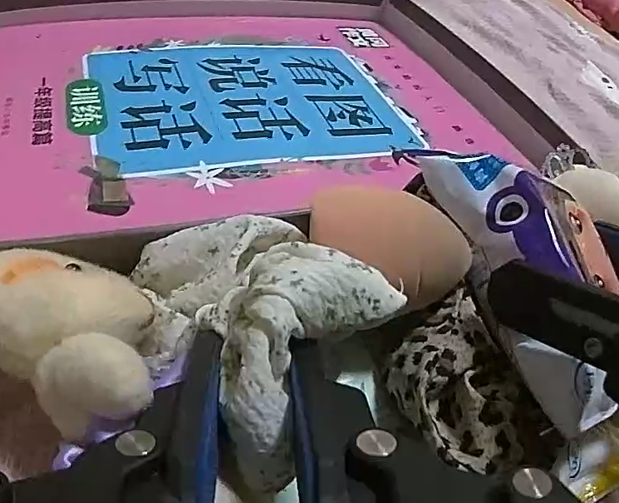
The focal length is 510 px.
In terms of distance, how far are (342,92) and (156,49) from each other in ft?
0.371

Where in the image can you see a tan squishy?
(388,242)

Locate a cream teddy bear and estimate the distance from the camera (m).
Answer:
[47,304], 0.107 m

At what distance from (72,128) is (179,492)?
18.9cm

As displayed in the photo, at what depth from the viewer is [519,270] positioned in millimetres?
133

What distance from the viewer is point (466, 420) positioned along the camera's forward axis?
132mm

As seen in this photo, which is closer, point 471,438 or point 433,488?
point 433,488

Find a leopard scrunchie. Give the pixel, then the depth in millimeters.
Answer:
[448, 363], 139 millimeters

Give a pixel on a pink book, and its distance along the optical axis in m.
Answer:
(231, 112), 0.244 m

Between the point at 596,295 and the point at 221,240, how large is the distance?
100mm

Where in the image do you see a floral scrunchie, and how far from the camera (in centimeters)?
(264, 287), 10.7 centimeters

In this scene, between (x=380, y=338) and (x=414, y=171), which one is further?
(x=414, y=171)

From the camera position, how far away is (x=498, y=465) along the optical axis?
0.129m

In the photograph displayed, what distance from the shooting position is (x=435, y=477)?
0.073m

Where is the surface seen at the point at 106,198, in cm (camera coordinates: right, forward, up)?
(-7.9, 18.8, 2.0)

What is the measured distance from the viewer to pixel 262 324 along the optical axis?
102mm

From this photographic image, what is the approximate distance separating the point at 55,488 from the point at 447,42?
34.2 centimetres

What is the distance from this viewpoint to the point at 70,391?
95 mm

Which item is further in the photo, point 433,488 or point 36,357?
point 36,357

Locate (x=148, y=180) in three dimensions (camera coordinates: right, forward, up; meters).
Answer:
(-0.066, 0.200, 0.028)

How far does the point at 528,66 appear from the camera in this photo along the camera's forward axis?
0.391 metres

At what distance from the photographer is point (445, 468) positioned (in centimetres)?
7.5
